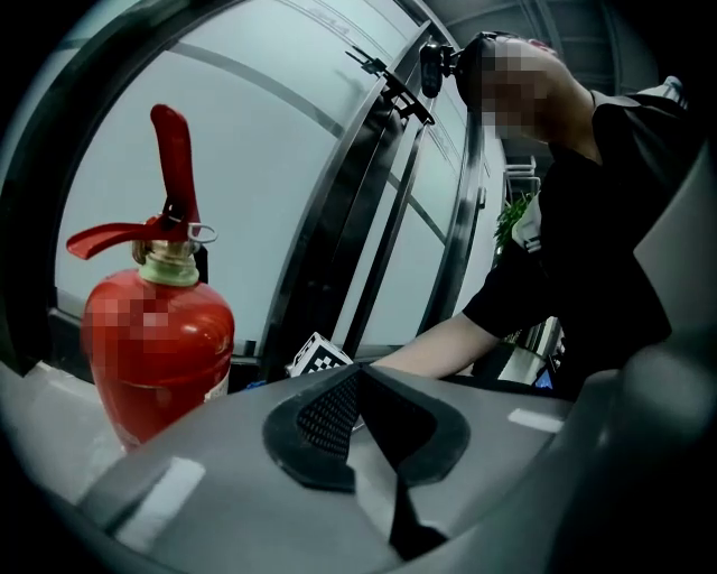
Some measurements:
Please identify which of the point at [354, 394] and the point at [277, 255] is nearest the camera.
It's the point at [354, 394].

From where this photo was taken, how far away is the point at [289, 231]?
Around 384 millimetres.

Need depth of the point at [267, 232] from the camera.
It's about 353 millimetres away.

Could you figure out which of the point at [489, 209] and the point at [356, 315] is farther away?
It's the point at [489, 209].

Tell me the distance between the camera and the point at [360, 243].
529 millimetres or so.

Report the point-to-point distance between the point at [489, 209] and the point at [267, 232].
Straight line: 1858 millimetres.

